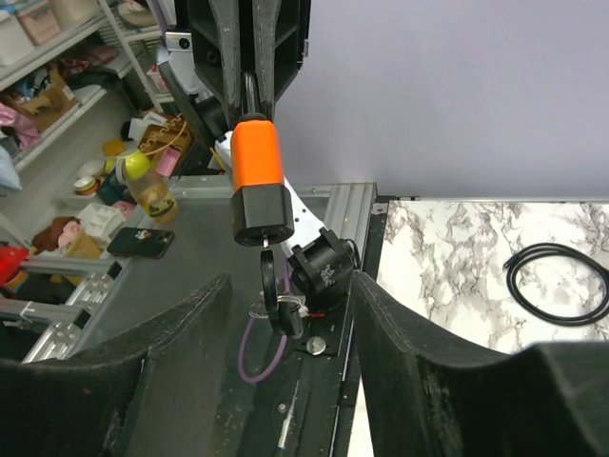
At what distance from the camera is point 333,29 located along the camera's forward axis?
0.58 m

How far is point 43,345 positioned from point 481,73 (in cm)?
88.3

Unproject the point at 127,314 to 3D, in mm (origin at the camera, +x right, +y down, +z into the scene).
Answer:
(-339, 159, 702)

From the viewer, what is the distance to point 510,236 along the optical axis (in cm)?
63.4

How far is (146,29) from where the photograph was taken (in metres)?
2.08

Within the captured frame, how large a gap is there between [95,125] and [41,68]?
57.7cm

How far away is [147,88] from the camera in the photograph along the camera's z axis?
228.8cm

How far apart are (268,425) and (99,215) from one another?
1769mm

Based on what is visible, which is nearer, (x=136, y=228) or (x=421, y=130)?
(x=421, y=130)

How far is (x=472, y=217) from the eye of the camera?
2.234 feet

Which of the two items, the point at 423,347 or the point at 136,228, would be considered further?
the point at 136,228

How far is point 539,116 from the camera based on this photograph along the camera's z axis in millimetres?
609

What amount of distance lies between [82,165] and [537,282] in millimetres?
2555

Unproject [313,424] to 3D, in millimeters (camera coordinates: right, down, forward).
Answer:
(9, 261, 501)

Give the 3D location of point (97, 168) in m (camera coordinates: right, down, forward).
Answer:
(-1.300, -0.381, 2.299)

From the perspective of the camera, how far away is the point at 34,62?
5.816ft

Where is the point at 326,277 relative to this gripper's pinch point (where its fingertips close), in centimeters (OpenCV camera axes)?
(3.3, 4.5, 36.8)

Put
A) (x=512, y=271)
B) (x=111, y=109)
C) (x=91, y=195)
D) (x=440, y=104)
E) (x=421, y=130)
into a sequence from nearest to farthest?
1. (x=512, y=271)
2. (x=440, y=104)
3. (x=421, y=130)
4. (x=91, y=195)
5. (x=111, y=109)

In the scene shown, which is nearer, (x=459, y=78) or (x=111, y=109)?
(x=459, y=78)

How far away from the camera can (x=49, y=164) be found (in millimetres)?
2125

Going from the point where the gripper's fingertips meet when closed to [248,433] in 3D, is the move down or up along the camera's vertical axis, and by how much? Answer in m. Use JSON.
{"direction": "down", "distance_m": 0.259}

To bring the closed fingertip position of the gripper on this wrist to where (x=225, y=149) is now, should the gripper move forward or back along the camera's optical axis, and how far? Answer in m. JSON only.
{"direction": "forward", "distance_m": 0.369}

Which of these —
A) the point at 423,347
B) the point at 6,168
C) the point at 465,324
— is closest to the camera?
the point at 423,347

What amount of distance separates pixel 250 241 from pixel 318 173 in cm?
68.8

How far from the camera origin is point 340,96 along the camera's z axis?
26.27 inches

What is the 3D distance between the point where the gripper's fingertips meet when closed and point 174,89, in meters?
0.44

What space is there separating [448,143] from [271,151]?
24.68 inches
